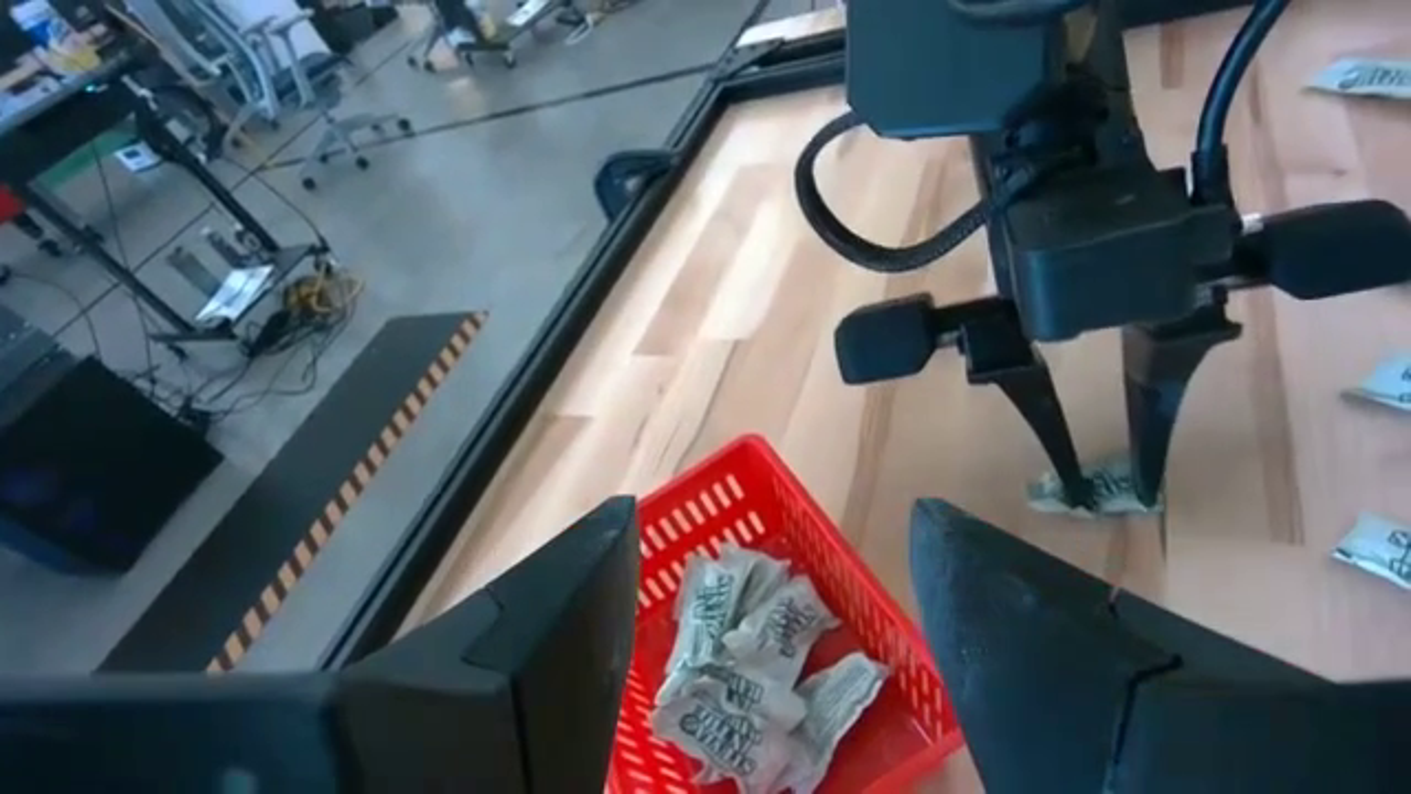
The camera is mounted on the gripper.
Between the small packet at pixel (772, 640) and the red basket at pixel (737, 499), the one lying at greater depth is the red basket.
